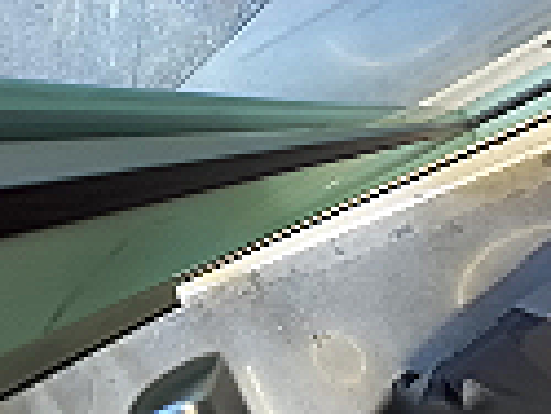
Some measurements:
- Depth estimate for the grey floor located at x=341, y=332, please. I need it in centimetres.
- 114.8 centimetres.
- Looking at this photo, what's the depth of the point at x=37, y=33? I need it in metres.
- 1.387 metres.
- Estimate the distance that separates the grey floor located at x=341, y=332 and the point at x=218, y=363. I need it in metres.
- 1.021 metres.
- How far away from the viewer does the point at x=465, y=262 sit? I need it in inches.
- 36.7 inches.
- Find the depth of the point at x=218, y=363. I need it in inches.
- 7.6 inches.
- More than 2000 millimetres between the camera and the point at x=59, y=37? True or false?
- False.
